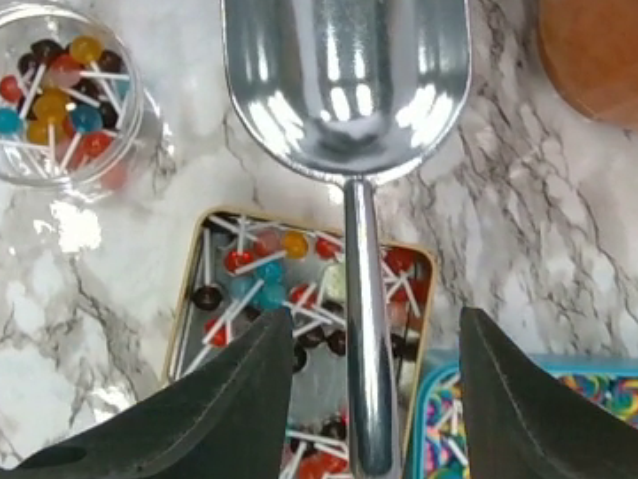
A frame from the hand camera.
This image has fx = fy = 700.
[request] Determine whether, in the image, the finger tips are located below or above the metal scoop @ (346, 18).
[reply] below
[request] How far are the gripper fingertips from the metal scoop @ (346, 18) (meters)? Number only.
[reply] 0.075
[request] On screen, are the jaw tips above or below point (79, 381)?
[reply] above
